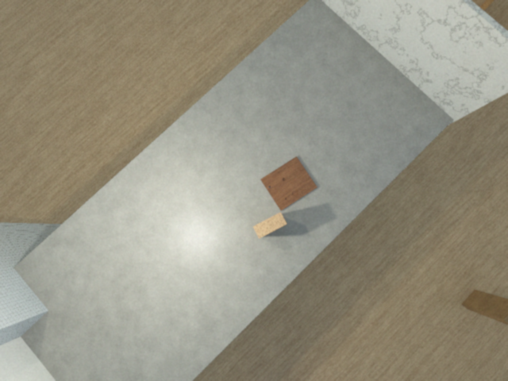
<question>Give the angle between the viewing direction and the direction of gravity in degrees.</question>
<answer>7°</answer>
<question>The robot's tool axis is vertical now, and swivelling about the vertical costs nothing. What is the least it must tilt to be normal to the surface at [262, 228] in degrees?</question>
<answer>0°</answer>
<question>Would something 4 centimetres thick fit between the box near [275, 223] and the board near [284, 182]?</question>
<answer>no</answer>
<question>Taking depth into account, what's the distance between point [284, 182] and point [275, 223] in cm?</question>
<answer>26 centimetres</answer>
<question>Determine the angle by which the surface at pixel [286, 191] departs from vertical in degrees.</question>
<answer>90°</answer>
